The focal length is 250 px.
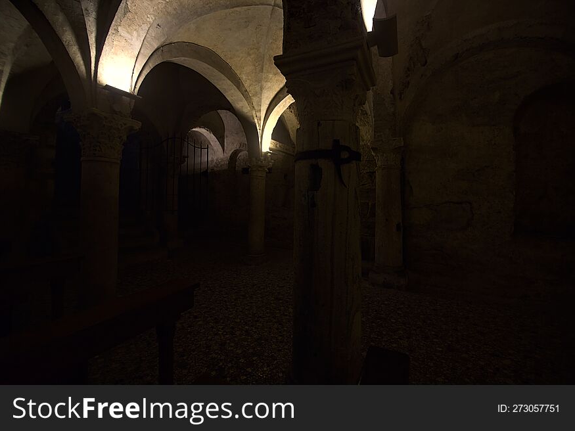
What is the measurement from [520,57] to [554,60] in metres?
0.42

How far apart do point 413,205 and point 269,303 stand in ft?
10.4

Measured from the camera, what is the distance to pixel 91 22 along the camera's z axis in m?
3.50

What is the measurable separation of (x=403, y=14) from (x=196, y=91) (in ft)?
21.2

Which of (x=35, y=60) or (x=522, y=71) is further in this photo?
(x=35, y=60)

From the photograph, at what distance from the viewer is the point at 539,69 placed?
12.6 feet

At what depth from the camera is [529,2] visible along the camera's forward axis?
151 inches

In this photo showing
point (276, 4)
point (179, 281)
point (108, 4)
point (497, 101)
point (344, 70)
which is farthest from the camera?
point (276, 4)

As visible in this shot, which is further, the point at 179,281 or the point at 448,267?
the point at 448,267

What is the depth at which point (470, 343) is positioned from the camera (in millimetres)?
2785

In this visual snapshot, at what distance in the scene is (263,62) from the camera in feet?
19.6

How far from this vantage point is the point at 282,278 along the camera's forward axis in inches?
210

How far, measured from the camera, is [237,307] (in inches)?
148

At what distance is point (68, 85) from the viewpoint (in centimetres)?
355

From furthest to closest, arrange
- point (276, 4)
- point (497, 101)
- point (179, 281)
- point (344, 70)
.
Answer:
point (276, 4) → point (497, 101) → point (179, 281) → point (344, 70)

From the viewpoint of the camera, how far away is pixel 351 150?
67.8 inches

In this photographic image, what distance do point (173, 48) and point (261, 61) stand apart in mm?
1977

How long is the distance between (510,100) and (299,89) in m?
4.20

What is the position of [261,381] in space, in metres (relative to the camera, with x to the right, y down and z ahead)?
(-0.23, 1.43, 2.20)

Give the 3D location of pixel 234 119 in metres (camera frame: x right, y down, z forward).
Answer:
(-2.22, -4.01, 10.60)

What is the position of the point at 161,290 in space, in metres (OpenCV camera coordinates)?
(-0.98, 0.58, 1.98)

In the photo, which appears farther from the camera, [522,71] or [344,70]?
[522,71]
